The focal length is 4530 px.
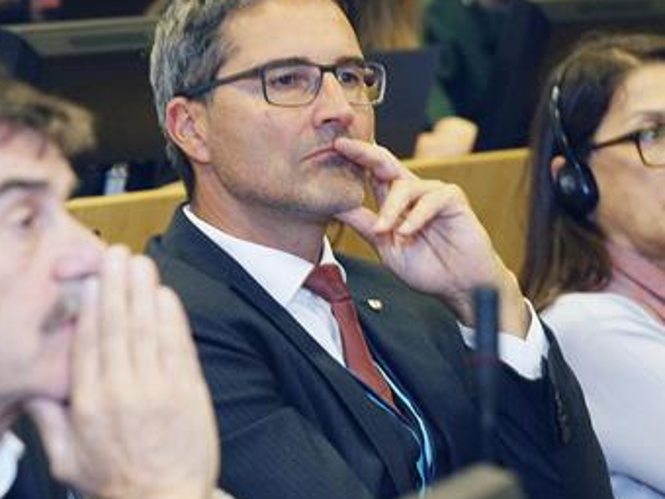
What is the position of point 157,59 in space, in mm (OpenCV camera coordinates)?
(-210, -227, 5429)

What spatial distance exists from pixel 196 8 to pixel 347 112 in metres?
0.23

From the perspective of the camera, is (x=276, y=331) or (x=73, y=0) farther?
(x=73, y=0)

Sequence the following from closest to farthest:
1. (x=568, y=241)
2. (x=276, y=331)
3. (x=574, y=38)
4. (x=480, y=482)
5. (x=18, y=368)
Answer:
(x=480, y=482) < (x=18, y=368) < (x=276, y=331) < (x=568, y=241) < (x=574, y=38)

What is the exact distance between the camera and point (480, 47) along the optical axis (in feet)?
30.0

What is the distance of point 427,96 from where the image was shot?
707 centimetres

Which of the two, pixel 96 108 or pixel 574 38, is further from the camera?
pixel 574 38

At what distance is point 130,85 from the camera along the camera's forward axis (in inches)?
242

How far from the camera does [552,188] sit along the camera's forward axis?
5993 millimetres

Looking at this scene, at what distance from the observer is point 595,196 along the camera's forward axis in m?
5.92

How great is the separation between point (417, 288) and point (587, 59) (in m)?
0.97

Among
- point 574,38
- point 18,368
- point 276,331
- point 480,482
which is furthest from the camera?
point 574,38

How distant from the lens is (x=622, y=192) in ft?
19.6

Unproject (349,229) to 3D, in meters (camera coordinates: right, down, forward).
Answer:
(0.02, -0.03, 6.43)

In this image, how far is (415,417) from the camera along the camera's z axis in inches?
202

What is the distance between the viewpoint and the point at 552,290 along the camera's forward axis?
593 cm

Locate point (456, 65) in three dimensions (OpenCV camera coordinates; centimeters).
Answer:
(25, -37, 912)

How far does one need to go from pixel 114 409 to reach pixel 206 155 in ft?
5.42

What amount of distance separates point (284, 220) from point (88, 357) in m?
1.54

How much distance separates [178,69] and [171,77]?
0.08 ft

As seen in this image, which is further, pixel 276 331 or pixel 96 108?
pixel 96 108

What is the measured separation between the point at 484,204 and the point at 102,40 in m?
0.82

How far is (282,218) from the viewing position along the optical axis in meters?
5.16
